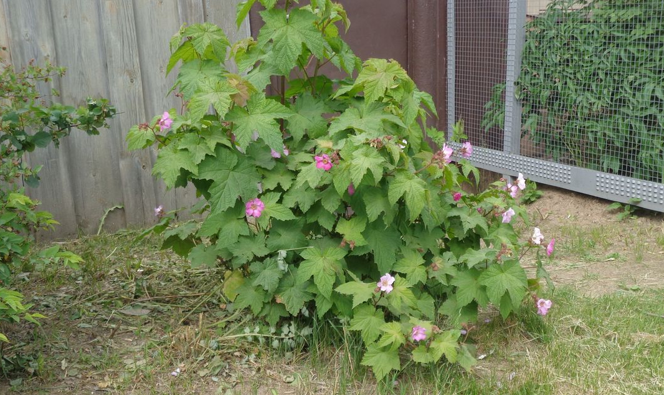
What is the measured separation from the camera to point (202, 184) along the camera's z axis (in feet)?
9.31

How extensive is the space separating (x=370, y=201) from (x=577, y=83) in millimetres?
2910

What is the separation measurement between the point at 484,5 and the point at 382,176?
3.15 metres

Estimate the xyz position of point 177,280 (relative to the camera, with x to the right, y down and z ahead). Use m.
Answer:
(-0.79, 0.42, 3.51)

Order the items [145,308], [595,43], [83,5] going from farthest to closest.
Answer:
[595,43], [83,5], [145,308]

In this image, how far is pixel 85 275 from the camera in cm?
357

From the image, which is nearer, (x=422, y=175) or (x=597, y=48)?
(x=422, y=175)

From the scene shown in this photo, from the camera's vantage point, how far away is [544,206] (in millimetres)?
5022

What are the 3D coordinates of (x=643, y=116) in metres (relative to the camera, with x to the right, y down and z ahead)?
(2.09, -0.54, 4.58)

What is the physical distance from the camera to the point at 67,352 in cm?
282

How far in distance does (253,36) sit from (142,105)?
0.85m

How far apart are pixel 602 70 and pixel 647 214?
3.38ft

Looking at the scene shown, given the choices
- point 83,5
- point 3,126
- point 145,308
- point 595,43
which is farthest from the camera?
point 595,43

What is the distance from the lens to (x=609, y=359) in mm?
2725

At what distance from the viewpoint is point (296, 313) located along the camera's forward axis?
2.71m

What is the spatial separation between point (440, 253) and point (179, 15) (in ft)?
7.75

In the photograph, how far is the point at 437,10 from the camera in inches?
205

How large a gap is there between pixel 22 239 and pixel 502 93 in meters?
3.88

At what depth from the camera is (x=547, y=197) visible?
511 cm

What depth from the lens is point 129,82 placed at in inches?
166

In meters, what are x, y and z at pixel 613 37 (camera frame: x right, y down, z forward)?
(1.94, -1.11, 4.70)

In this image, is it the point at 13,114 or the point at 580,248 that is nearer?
the point at 13,114
